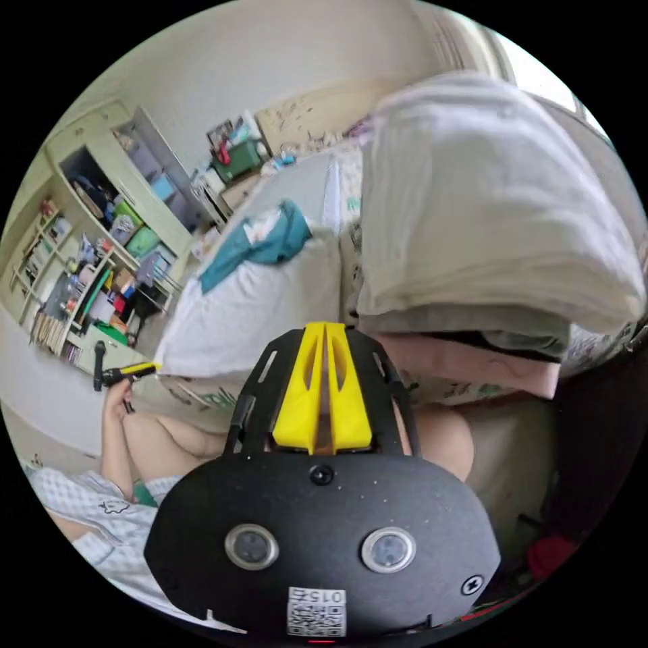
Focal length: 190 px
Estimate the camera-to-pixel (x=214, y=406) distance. 53.6 cm
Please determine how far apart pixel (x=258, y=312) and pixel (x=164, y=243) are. 290.6 cm
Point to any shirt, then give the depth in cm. (x=256, y=304), 48.9 cm
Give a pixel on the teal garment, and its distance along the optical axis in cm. (x=267, y=246), 59.3 cm
